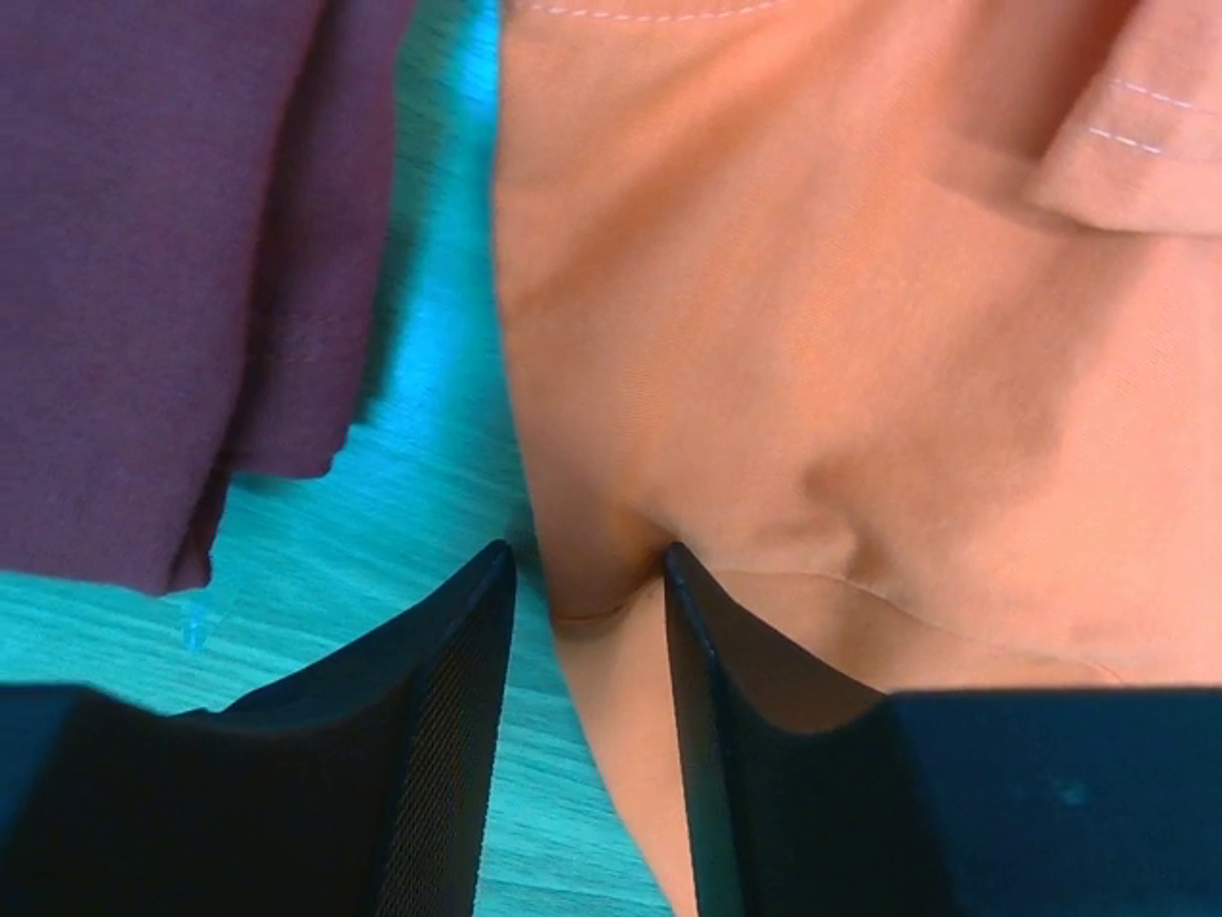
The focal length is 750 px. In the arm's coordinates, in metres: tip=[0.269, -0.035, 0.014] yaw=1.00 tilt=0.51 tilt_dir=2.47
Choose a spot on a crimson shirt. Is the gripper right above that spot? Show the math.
Crimson shirt: pixel (174, 251)
Spot straight below the gripper: (584, 561)
Offset right in the picture: about -0.049 m
Offset up in the picture: about 0.064 m
Picture right, in the arm's axes = (cos(yaw), sin(yaw)) = (cos(1.00), sin(1.00)) = (0.540, 0.841)
Picture up, in the arm's axes = (-sin(yaw), cos(yaw)) = (-0.841, 0.540)
Move = offset right * picture right + offset up * picture up = -0.049 * (0.540, 0.841) + 0.064 * (-0.841, 0.540) = (-0.080, -0.007) m
Goal = tip + move = (0.269, -0.035) + (-0.080, -0.007) = (0.189, -0.042) m
Length of the move = sqrt((-0.080)^2 + (-0.007)^2) = 0.080 m
Lined up (within 0.02 m)? 0.080 >= 0.02, so no
